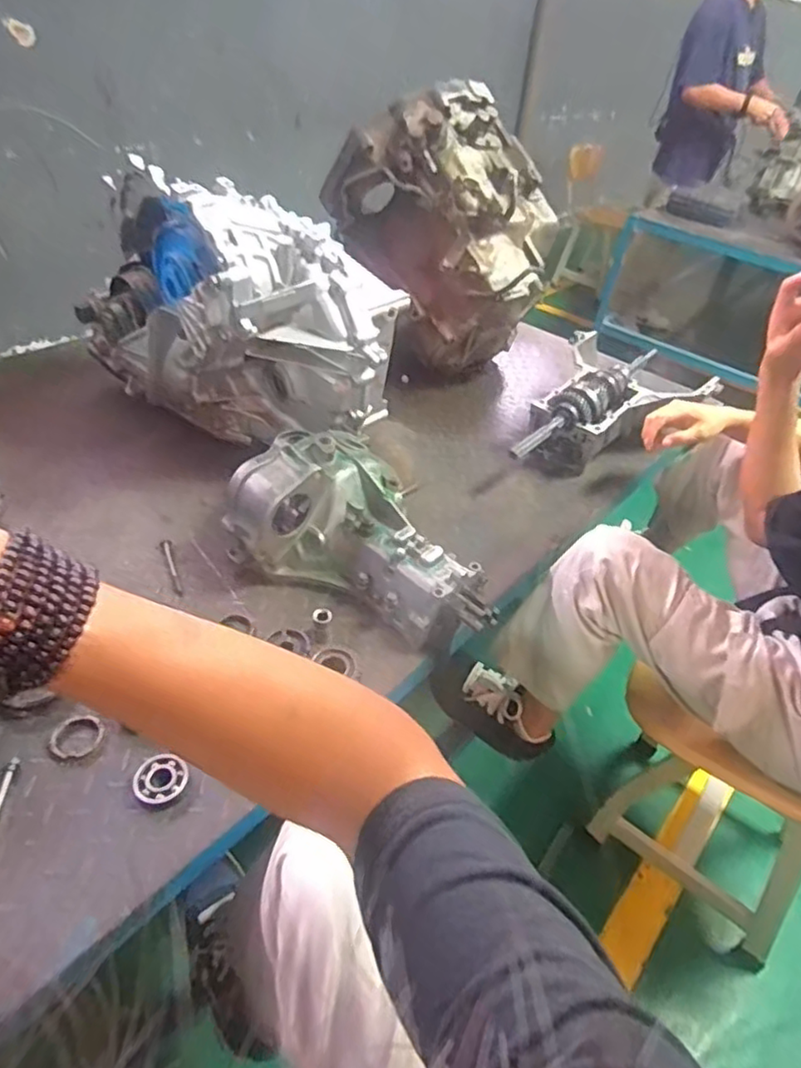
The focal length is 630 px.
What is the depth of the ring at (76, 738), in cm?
67.8
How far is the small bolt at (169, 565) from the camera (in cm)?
88.2
